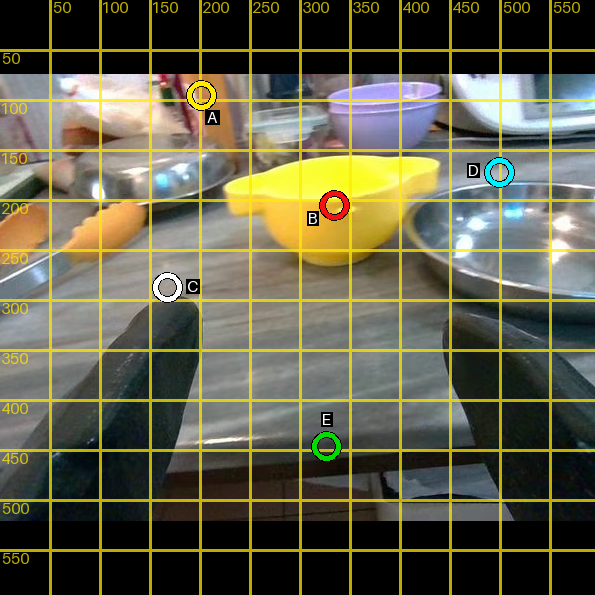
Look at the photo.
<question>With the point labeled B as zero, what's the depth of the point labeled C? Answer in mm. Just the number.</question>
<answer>53</answer>
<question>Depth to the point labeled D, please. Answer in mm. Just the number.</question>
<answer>410</answer>
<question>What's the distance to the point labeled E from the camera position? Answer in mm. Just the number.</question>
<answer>159</answer>
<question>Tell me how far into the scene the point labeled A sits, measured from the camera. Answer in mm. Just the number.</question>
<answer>460</answer>
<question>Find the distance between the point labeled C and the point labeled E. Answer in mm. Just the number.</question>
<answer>170</answer>
